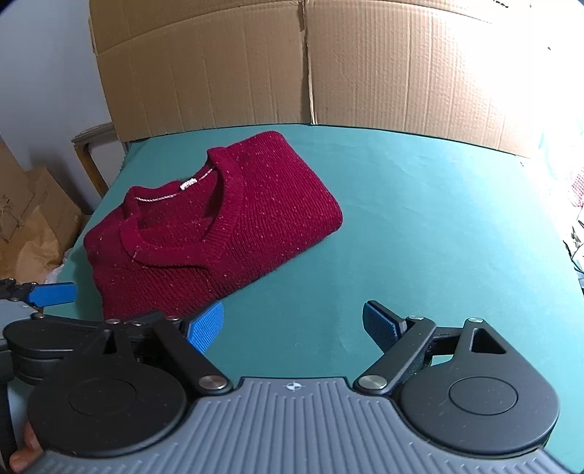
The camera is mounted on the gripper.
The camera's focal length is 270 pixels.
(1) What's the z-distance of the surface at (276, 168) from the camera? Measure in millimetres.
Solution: approx. 309 millimetres
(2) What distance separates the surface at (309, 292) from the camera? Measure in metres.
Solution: approx. 0.269 metres
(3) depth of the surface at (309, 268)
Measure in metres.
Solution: approx. 0.286 metres
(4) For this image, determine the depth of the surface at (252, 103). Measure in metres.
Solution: approx. 0.449 metres
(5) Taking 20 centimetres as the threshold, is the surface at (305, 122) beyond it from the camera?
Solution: yes
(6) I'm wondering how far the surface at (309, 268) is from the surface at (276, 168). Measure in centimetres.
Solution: approx. 12.0 centimetres
